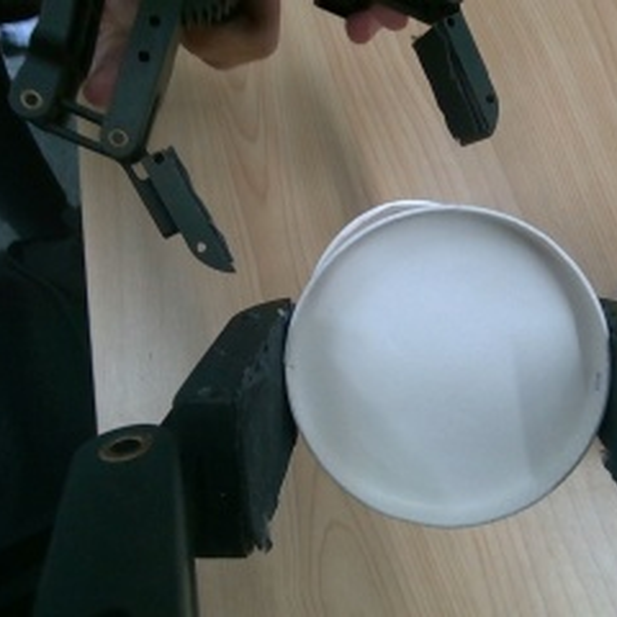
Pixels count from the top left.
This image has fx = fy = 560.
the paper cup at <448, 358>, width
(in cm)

Maybe 5.2 cm.

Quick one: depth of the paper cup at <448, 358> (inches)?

Roughly 3.6 in from the viewpoint.

